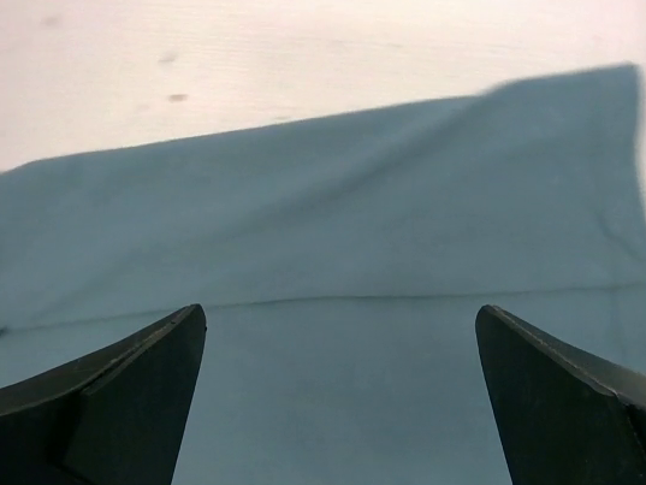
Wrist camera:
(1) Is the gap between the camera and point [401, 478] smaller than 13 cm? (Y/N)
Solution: N
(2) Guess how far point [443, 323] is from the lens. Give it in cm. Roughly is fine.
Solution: Point [443, 323] sits about 27 cm away.
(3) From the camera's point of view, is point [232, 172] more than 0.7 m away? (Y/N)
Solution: N
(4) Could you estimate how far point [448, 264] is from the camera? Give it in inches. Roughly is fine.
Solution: Roughly 11 in.
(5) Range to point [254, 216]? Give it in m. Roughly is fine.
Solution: About 0.29 m from the camera.
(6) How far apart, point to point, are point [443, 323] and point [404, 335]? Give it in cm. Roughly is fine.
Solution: My estimate is 2 cm.
